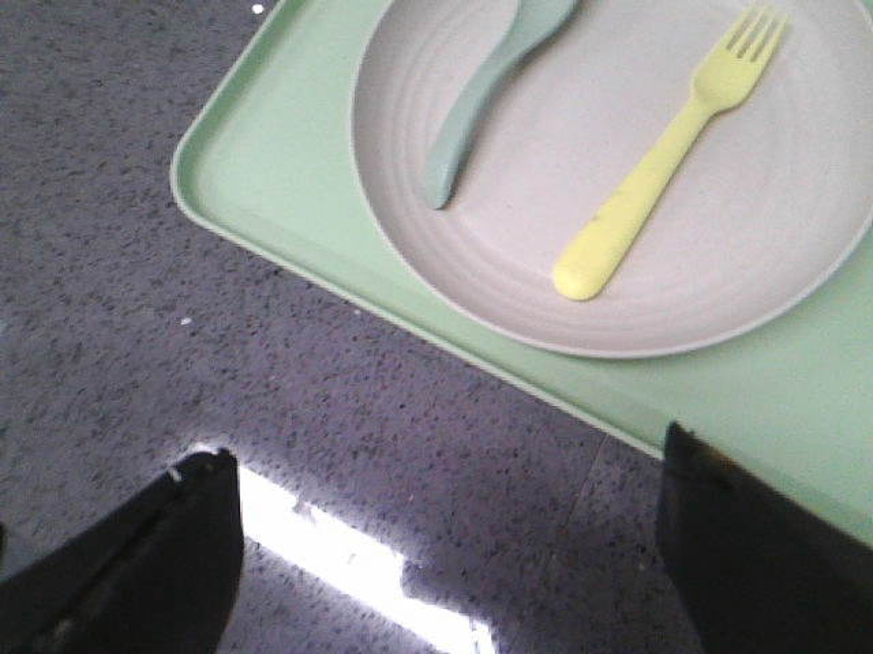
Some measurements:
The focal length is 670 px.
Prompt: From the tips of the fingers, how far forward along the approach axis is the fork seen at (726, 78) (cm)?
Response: Approximately 23.3 centimetres.

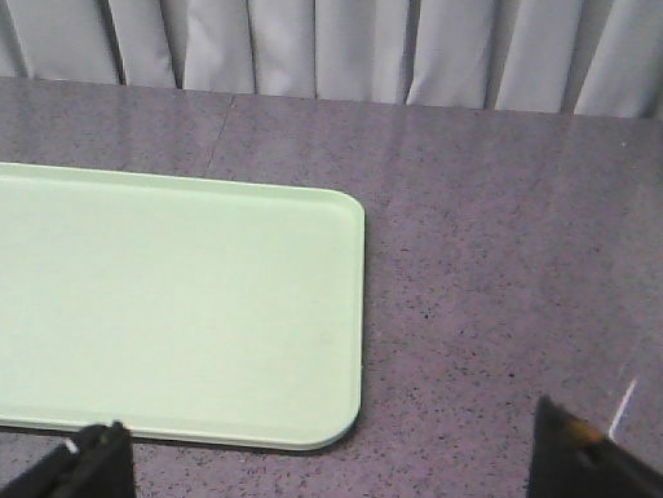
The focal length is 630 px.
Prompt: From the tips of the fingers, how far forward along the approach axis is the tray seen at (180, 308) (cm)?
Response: Approximately 29.7 centimetres.

